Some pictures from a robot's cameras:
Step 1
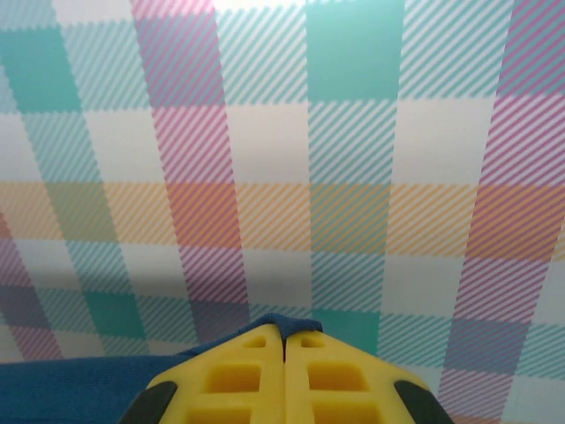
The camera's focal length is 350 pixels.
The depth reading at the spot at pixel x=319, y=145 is 37 cm.
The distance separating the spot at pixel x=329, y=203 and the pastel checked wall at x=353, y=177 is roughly 4 cm.
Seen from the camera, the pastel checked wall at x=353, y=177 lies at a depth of 38 cm.
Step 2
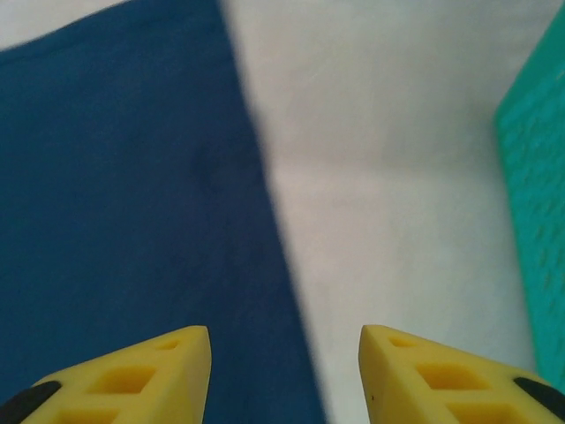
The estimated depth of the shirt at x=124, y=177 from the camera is 20 cm.
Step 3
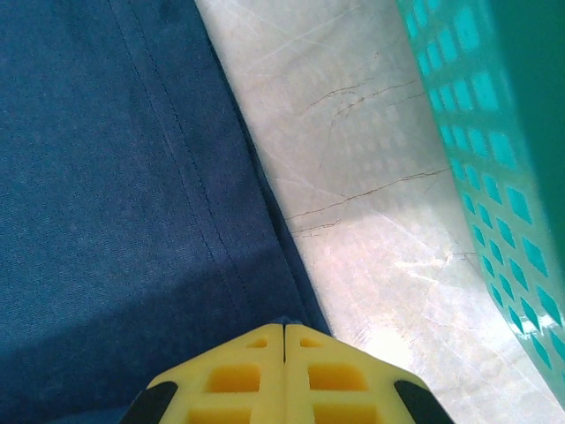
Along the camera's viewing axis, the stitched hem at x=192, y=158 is 12 cm out.
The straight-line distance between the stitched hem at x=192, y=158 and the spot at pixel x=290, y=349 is 7 cm.
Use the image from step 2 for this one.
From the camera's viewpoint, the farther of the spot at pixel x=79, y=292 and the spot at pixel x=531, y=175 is the spot at pixel x=79, y=292.
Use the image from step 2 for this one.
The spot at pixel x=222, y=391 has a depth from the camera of 19 cm.
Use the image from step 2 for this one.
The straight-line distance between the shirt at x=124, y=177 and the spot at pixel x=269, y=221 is 9 cm.
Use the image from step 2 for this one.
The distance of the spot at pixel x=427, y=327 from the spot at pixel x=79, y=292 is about 20 cm.
